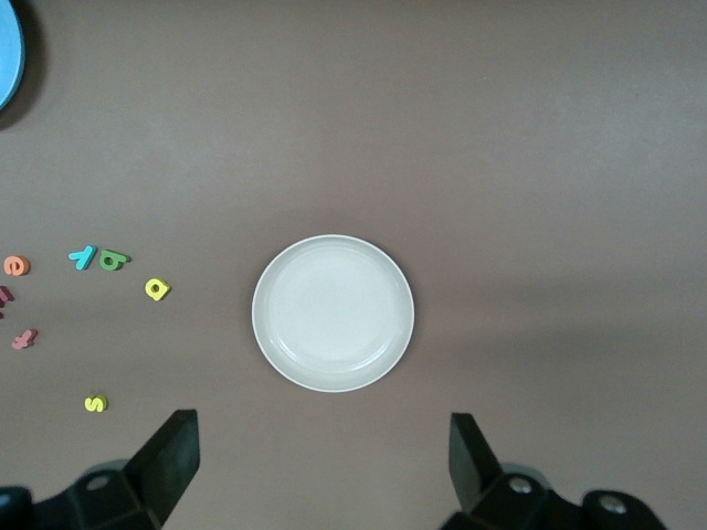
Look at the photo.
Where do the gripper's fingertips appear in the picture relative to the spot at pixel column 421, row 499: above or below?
above
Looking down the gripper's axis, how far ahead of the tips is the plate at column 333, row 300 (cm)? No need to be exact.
38
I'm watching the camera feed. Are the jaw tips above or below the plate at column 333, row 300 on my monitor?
below
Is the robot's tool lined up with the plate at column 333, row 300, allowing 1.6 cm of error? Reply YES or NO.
NO
